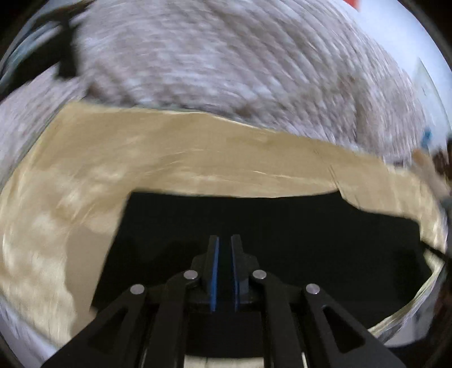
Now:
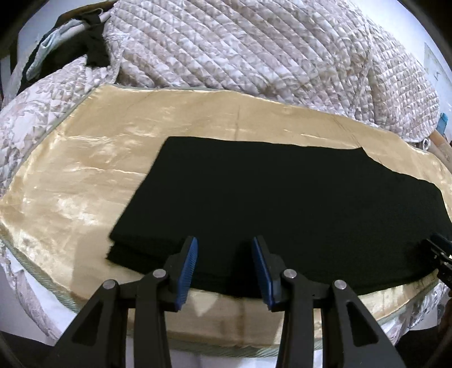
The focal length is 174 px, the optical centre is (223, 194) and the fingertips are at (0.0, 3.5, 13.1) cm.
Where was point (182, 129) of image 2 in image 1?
[149, 169]
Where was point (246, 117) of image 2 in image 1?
[217, 151]
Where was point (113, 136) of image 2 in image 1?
[79, 178]
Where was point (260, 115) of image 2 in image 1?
[233, 147]
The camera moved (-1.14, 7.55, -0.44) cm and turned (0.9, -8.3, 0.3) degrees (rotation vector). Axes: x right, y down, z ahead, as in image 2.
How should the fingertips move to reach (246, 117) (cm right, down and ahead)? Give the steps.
Same point in image 1: (217, 151)
Lens distortion: too large to triangulate
Estimated depth ≈ 28.8 cm
Right of the camera ≈ 4.2 cm
Down from the camera ≈ -13.7 cm
From the fingertips = (right, down, depth) - fingertips = (4.2, -13.7, 28.8) - (0.0, 3.5, 13.1) = (4.2, -17.2, 15.7) cm
Between the fingers? no
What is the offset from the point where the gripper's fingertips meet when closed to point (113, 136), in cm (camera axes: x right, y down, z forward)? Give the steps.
Same point in image 1: (79, 178)
Lens distortion: too large to triangulate
Estimated depth ≈ 23.2 cm
Right of the camera ≈ -18.0 cm
Down from the camera ≈ -9.4 cm
From the fingertips = (right, down, depth) - fingertips = (-18.0, -9.4, 23.2) - (0.0, 3.5, 13.1) = (-18.0, -12.9, 10.1) cm
Between the fingers? no
